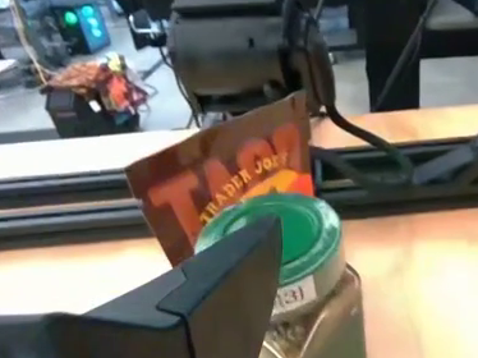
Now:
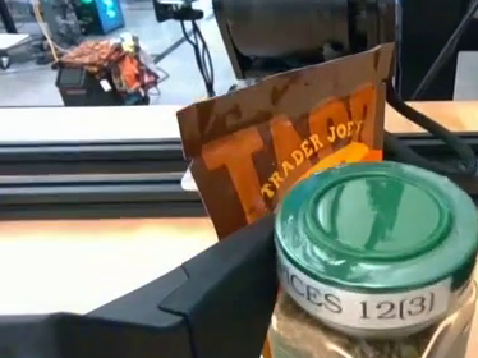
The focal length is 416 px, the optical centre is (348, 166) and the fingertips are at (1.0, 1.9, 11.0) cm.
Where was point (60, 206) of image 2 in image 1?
[47, 235]
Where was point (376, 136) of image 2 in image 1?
[304, 162]
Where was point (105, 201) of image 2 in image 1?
[89, 227]
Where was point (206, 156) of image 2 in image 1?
[152, 196]
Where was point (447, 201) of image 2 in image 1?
[320, 219]
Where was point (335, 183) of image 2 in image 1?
[242, 213]
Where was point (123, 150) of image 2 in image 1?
[102, 180]
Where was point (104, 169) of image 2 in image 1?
[85, 198]
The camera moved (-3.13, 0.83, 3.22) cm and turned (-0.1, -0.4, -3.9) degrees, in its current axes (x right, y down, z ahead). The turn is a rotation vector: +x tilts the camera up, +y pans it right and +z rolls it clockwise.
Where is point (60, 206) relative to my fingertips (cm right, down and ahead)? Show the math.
Same point in image 1: (47, 235)
Lens distortion: small, but there's too little parallax to triangulate reliably
Estimated depth ≈ 25.7 cm
Right of the camera ≈ -18.0 cm
Down from the camera ≈ 2.5 cm
From the fingertips = (right, down, depth) − fingertips = (-18.0, 2.5, 25.7) − (1.0, 1.9, 11.0) = (-19.0, 0.6, 14.7) cm
Between the fingers? no
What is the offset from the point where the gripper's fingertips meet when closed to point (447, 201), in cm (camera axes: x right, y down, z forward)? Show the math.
Same point in image 1: (320, 219)
Lens distortion: small
With the camera's turn undone = (320, 219) rotated by (0.1, 0.4, 3.9) degrees = (319, 216)
Parallax in x = 319 − 447 = -128 px
Pixels from centre = 319 − 348 = -29 px
Depth = (focal length × move right − pixels from centre × move ahead) / parallax = (416 × (-3.13) − (-29) × 3.22) / (-128) = (-1302.08 − (-93.38)) / (-128) = -1208.7 / (-128) = 9.4 cm
Right of the camera = (x − centre x) × depth / focal length = (447 − 348) × 9.4 / 416 = 2.2 cm
Down from the camera = (y − centre y) × depth / focal length = (201 − 166) × 9.4 / 416 = 0.8 cm
From the fingertips = (right, down, depth) − fingertips = (2.2, 0.8, 9.4) − (1.0, 1.9, 11.0) = (1.2, -1.1, -1.6) cm
Between the fingers? maybe
